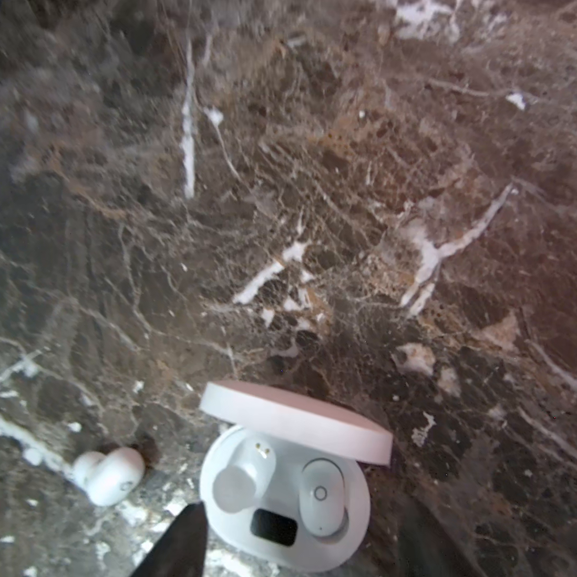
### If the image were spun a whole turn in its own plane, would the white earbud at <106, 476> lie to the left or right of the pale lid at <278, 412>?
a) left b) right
a

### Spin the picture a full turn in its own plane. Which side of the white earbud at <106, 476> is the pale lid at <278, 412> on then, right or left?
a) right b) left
a

